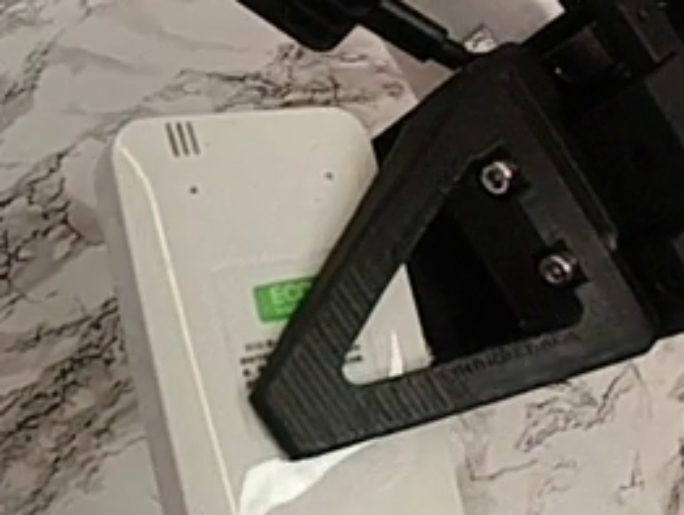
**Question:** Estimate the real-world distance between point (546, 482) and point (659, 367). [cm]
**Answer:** 12.0 cm

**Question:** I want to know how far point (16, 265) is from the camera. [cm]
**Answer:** 34.9 cm

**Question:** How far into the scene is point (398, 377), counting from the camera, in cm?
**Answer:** 15.4 cm

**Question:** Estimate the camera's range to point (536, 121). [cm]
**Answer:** 16.9 cm

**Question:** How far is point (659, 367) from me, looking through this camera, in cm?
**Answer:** 46.2 cm

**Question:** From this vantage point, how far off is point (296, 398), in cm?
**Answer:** 14.6 cm

